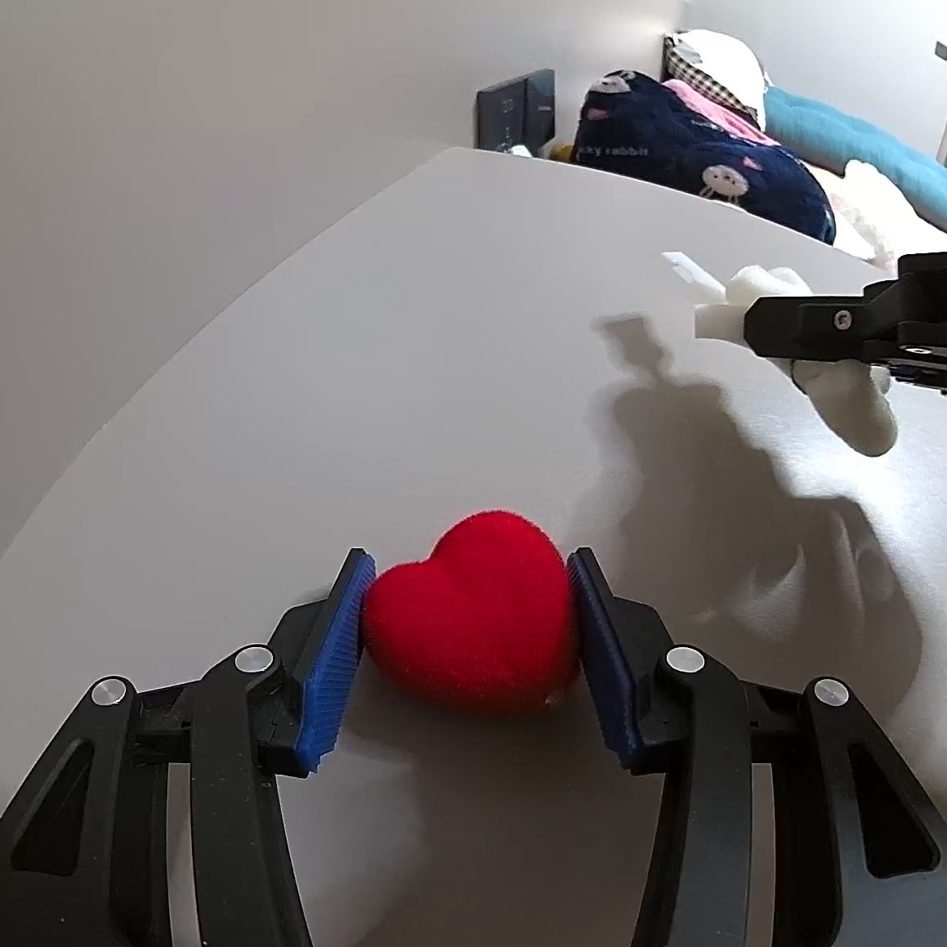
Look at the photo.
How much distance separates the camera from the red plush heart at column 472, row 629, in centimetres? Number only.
9.3
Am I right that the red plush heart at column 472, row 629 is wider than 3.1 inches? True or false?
false
